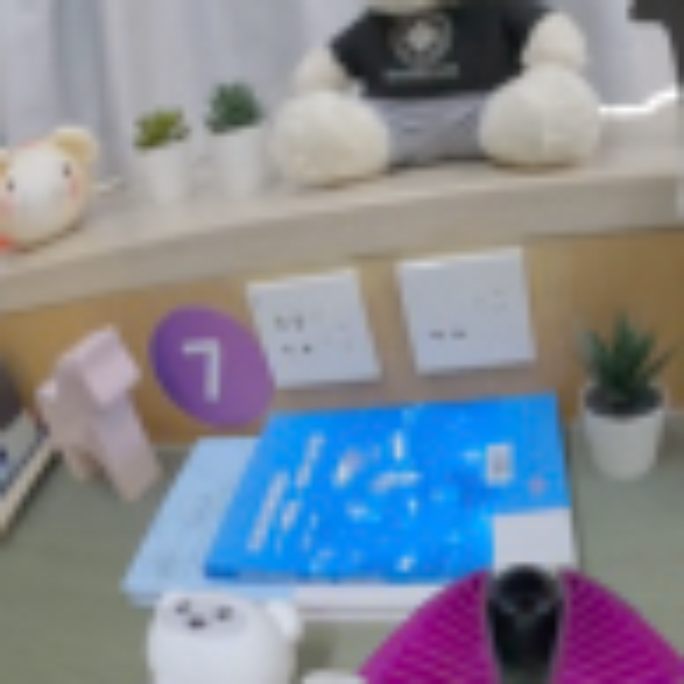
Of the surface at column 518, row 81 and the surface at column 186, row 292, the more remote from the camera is the surface at column 186, row 292.
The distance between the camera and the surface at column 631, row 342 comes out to fourteen inches.
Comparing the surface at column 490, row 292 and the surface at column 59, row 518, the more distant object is the surface at column 59, row 518.
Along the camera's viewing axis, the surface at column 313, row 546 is fifteen inches out.
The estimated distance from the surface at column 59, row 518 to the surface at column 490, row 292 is seventeen inches.
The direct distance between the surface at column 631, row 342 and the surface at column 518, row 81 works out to eight inches.
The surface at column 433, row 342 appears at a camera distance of eighteen inches.
